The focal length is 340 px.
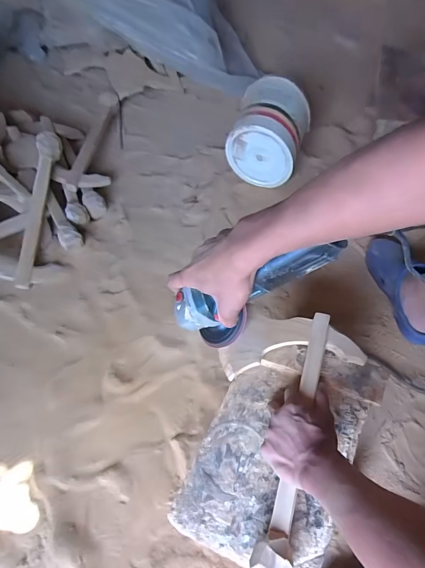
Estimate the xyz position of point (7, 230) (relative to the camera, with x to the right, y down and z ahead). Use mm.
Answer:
(-448, -99, 926)

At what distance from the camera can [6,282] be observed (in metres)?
0.864

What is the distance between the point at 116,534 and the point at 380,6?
1.877m

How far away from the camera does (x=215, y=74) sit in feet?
3.734

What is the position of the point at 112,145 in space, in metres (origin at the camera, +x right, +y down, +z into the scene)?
(-0.254, -0.360, 1.120)

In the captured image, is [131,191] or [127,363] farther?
[131,191]

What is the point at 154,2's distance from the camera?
3.514 feet

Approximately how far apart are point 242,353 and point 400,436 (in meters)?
0.357

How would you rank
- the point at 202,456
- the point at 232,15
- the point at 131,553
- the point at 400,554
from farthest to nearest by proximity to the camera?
the point at 232,15, the point at 131,553, the point at 202,456, the point at 400,554

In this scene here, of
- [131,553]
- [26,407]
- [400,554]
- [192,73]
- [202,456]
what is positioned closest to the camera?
[400,554]

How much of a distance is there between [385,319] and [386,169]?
540 millimetres

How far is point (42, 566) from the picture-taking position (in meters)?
0.539

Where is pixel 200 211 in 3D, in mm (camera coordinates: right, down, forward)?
(-15, -174, 975)

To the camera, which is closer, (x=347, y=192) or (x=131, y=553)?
(x=347, y=192)

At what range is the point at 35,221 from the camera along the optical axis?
0.916 m

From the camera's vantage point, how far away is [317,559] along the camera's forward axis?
0.355 m

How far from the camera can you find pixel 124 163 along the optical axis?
1.088 meters

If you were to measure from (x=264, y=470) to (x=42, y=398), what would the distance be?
19.05 inches

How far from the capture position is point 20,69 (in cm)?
130.0

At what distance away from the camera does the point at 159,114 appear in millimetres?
1189

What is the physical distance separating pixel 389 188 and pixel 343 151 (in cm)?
90.3

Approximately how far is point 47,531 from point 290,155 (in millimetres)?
924

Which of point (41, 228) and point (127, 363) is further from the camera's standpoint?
point (41, 228)
